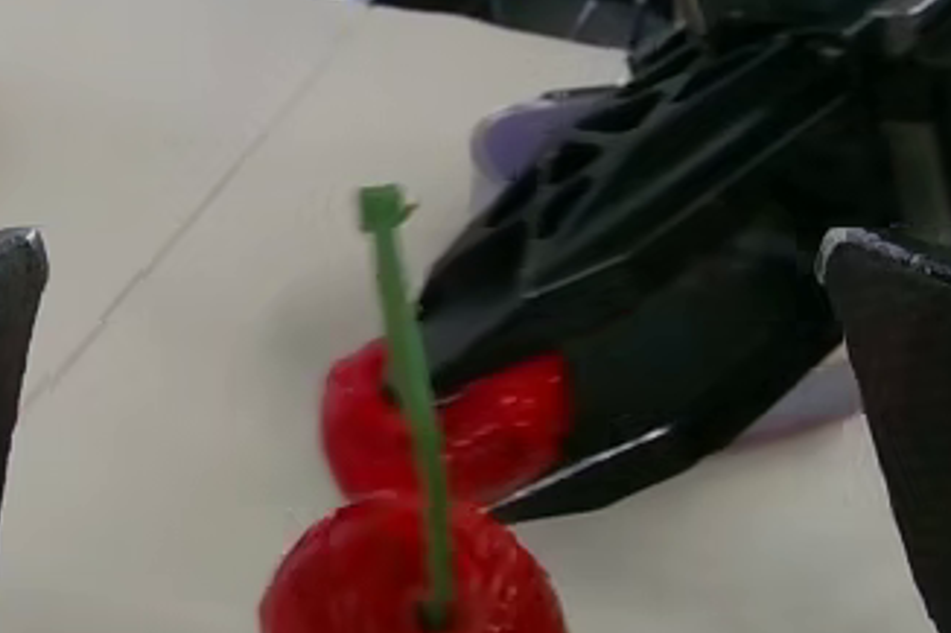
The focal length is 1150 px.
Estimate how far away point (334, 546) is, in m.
0.106
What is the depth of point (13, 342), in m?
0.091
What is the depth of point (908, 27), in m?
0.136
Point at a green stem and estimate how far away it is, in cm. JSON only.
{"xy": [404, 360], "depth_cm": 11.0}
